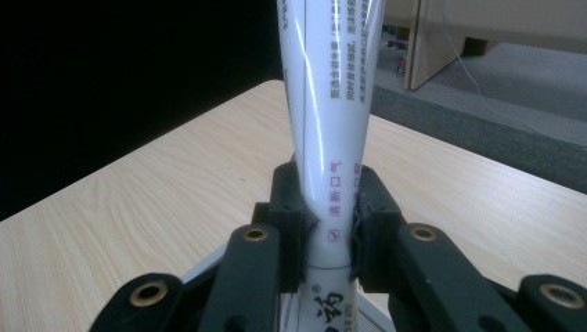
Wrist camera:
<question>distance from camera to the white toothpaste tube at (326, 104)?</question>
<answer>83mm</answer>
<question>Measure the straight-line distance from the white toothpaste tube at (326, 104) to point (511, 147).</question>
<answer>1514mm</answer>
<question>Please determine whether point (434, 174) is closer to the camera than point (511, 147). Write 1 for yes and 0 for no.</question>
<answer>1</answer>
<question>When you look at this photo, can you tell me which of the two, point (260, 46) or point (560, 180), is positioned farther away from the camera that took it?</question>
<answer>Point (560, 180)</answer>
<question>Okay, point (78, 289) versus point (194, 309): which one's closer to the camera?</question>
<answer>Point (194, 309)</answer>
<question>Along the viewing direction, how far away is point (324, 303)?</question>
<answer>83mm</answer>
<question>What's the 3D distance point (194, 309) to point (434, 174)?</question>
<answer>328mm</answer>
